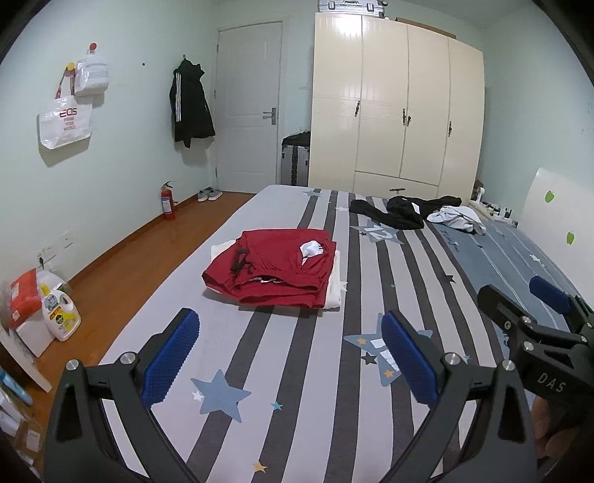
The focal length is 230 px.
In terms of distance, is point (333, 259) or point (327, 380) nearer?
point (327, 380)

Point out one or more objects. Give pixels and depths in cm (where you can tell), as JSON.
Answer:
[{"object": "unfolded black garment", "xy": [401, 211], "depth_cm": 97.5}, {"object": "white door", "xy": [248, 104], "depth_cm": 218.0}, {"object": "striped bed", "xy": [297, 371], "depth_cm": 37.0}, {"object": "headboard", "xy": [557, 207]}, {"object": "fire extinguisher", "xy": [167, 202], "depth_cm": 191.0}, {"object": "wooden floor strip", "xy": [148, 253], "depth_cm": 152.2}]

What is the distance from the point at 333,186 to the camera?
1.913m

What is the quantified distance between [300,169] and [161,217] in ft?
4.649

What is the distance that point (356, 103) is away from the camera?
5.050 ft

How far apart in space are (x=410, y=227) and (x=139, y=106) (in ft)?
7.030

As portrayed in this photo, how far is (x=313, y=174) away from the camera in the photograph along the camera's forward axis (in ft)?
6.248

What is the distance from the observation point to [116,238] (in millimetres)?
1461

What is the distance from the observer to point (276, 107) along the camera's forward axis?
215.3 cm

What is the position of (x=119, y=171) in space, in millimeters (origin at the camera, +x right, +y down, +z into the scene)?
(-1363, -564, 1358)

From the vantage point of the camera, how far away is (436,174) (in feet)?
5.374

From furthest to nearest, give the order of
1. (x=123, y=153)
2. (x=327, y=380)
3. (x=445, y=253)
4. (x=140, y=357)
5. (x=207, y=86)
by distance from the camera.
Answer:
(x=207, y=86) > (x=123, y=153) > (x=445, y=253) > (x=327, y=380) > (x=140, y=357)

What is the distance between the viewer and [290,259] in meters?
0.589

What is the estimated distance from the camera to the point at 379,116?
5.065ft

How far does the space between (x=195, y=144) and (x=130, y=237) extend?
4.183 feet

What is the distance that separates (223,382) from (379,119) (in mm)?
1934

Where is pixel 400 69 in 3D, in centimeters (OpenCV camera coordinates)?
(88.7, -141.1, 129.4)

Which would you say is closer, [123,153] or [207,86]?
[123,153]
